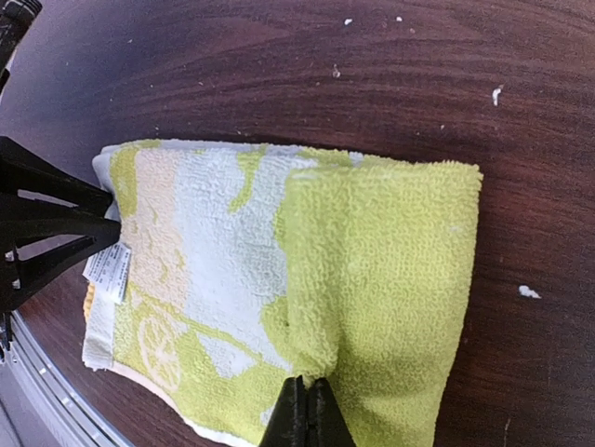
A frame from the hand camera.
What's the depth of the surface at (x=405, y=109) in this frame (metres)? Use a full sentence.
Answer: The photo places the surface at (x=405, y=109) at a depth of 0.105 metres.
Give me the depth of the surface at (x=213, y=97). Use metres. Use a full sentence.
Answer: Looking through the camera, the surface at (x=213, y=97) is about 0.140 metres away.
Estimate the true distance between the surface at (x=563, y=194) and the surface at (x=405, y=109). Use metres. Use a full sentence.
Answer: The real-world distance between the surface at (x=563, y=194) and the surface at (x=405, y=109) is approximately 0.065 metres.
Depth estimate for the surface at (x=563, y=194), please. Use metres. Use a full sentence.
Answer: In this image, the depth of the surface at (x=563, y=194) is roughly 0.082 metres.
